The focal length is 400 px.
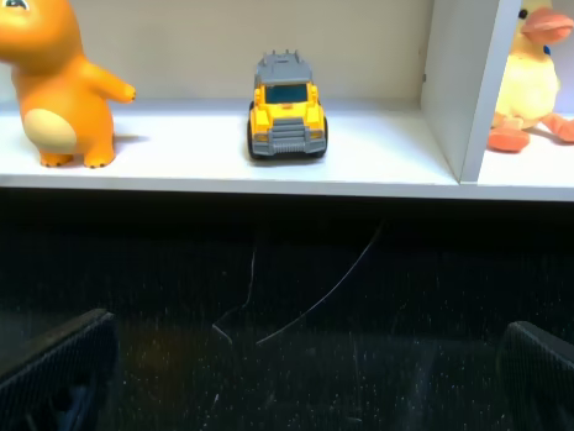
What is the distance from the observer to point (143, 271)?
0.356 metres

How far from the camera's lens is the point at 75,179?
319 millimetres

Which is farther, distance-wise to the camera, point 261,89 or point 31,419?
point 261,89

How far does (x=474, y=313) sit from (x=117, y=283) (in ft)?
0.954

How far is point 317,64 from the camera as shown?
0.442 metres

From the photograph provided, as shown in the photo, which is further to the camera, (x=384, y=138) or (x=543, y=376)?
(x=384, y=138)

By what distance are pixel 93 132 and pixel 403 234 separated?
0.948ft

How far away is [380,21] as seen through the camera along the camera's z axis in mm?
412

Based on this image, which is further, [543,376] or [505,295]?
[505,295]

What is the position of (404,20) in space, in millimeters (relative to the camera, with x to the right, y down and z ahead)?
(120, -200, 409)

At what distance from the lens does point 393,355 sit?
0.271 m

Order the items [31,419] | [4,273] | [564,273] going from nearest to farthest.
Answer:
[31,419]
[564,273]
[4,273]

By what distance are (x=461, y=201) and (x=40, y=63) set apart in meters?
0.404

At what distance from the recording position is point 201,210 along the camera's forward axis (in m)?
0.439

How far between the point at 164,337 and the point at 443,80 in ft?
1.008

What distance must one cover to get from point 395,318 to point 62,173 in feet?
0.942

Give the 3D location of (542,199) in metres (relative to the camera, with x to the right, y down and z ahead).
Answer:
(0.183, -0.012, 0.284)

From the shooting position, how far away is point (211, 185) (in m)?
0.308

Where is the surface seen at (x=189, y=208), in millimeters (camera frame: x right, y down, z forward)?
(-108, -8, 445)

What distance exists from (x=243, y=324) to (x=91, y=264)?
6.47 inches

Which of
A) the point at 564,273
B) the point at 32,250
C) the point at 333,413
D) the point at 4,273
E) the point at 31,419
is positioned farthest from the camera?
the point at 32,250

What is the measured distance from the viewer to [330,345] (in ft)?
0.920

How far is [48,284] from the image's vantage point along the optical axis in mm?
344
